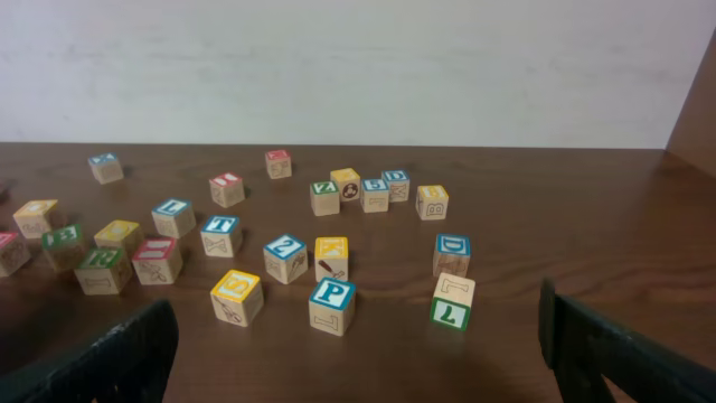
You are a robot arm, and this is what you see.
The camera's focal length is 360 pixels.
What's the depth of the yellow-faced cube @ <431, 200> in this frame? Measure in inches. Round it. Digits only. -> 17
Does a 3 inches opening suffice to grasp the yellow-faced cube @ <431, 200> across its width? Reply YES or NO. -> YES
